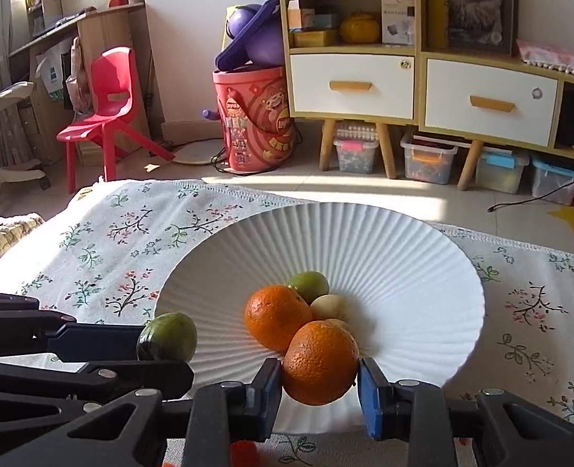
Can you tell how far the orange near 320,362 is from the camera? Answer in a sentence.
The z-distance from the camera to the orange near 320,362 is 12.8cm.
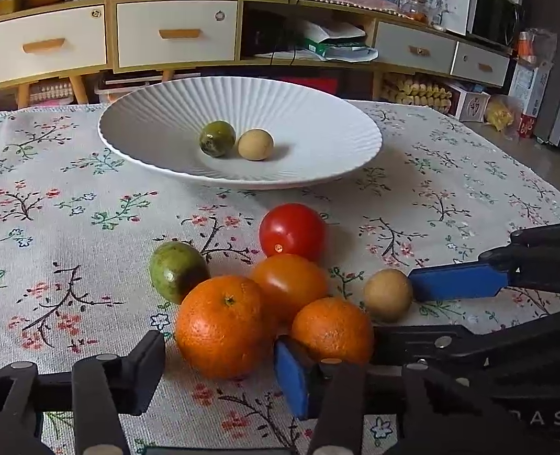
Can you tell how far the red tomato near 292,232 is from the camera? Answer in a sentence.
The z-distance from the camera to the red tomato near 292,232 is 19.8cm.
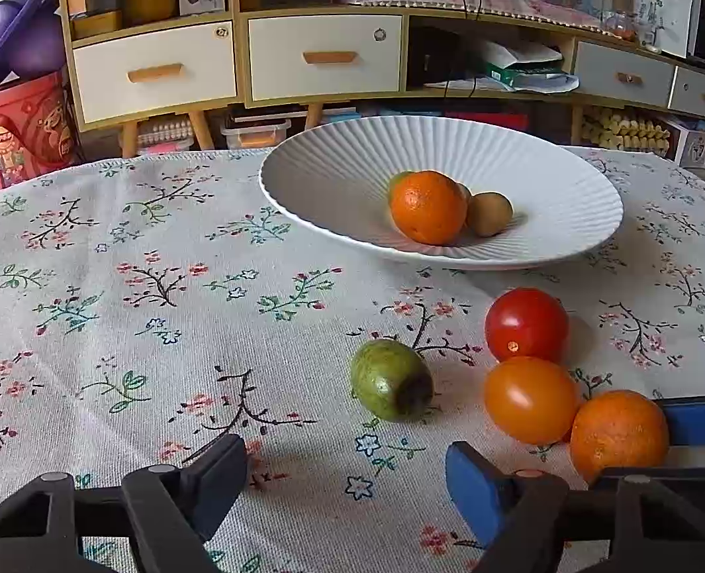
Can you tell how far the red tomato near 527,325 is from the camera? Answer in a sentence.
The z-distance from the camera to the red tomato near 527,325 is 18.5cm.
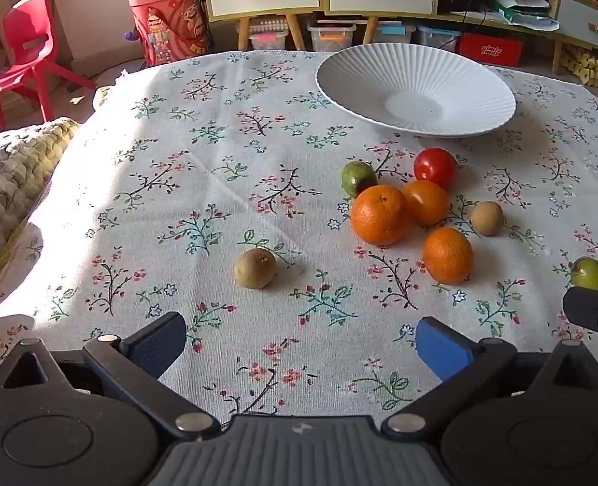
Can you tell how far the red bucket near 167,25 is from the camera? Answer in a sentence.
The z-distance from the camera to the red bucket near 167,25 is 100.7cm.
